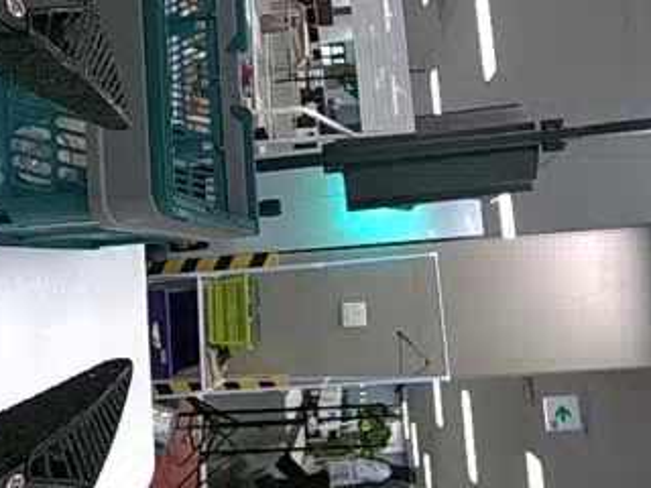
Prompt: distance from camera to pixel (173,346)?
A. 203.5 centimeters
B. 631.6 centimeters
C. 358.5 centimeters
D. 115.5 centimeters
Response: A. 203.5 centimeters

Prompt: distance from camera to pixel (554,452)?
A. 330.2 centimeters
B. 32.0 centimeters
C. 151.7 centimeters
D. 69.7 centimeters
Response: A. 330.2 centimeters

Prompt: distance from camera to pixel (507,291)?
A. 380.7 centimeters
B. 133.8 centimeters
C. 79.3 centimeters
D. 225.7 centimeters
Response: D. 225.7 centimeters

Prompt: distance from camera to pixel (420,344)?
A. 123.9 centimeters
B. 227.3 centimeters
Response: B. 227.3 centimeters

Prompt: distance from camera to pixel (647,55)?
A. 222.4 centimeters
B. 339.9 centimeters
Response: A. 222.4 centimeters

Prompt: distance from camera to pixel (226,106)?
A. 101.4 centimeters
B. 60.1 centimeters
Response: B. 60.1 centimeters

